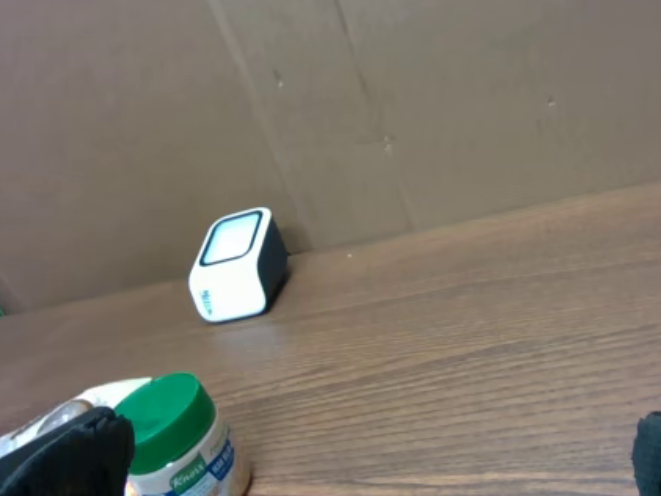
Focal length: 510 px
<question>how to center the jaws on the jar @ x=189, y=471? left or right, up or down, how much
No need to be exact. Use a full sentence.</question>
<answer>To line the gripper up with the jar @ x=189, y=471, it should move 124 mm to the left and 179 mm down.</answer>
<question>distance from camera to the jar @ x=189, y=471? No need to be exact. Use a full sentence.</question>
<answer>In this image, the depth of the jar @ x=189, y=471 is roughly 307 mm.</answer>
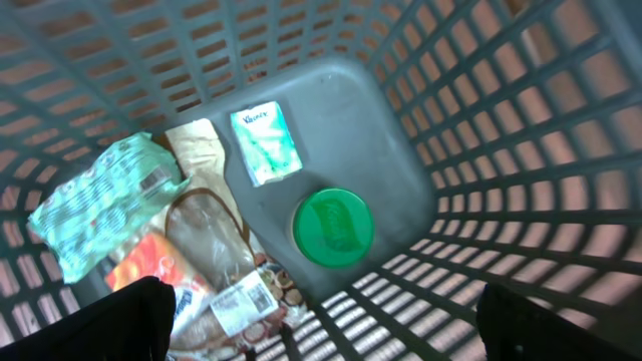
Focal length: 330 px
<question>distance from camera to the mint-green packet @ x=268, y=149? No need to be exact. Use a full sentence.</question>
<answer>In this image, the depth of the mint-green packet @ x=268, y=149 is roughly 321 mm.</answer>
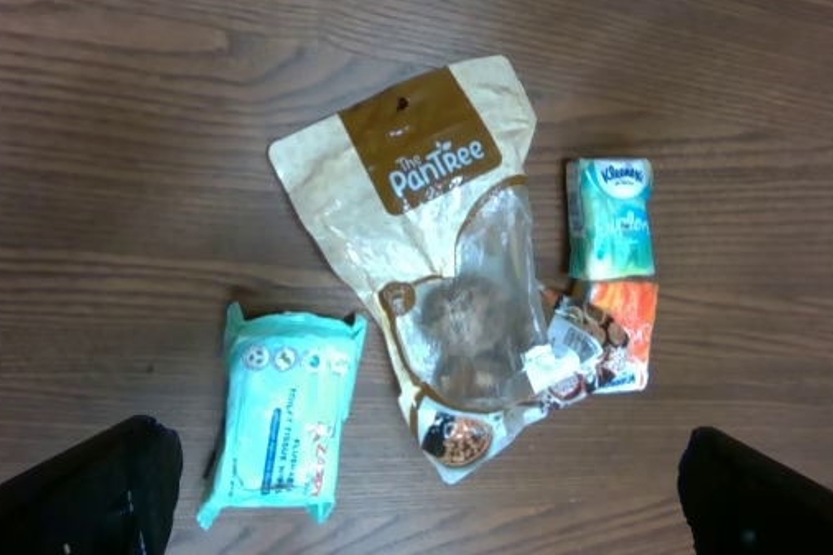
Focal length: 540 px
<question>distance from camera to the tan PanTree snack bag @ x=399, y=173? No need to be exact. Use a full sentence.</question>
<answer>In this image, the depth of the tan PanTree snack bag @ x=399, y=173 is roughly 285 mm.</answer>
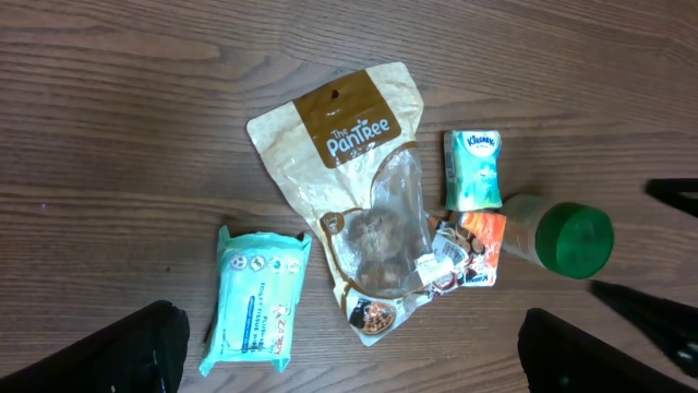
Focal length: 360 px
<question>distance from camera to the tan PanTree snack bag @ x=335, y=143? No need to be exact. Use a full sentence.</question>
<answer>In this image, the depth of the tan PanTree snack bag @ x=335, y=143 is roughly 285 mm.</answer>
